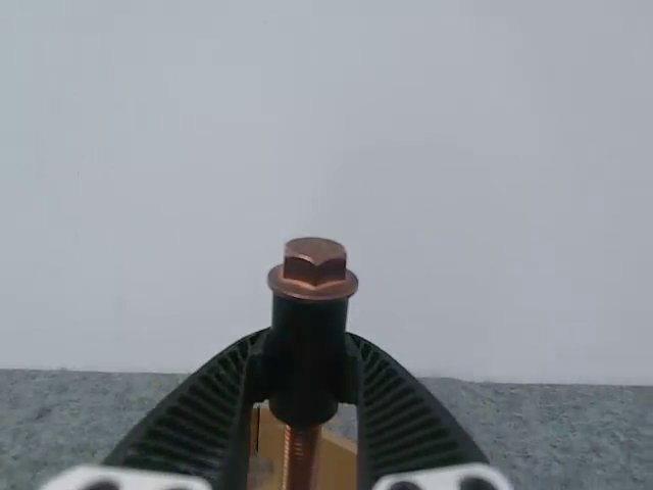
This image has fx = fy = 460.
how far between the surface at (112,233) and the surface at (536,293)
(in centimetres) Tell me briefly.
Approximately 44.2 centimetres.

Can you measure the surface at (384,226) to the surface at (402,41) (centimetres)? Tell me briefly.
Just about 17.1 centimetres.

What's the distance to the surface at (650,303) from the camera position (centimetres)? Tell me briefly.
Roughly 48.6 centimetres from the viewpoint.

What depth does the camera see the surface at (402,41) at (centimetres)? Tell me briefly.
Estimated at 41.7 centimetres.

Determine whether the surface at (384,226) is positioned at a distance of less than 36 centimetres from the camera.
No.

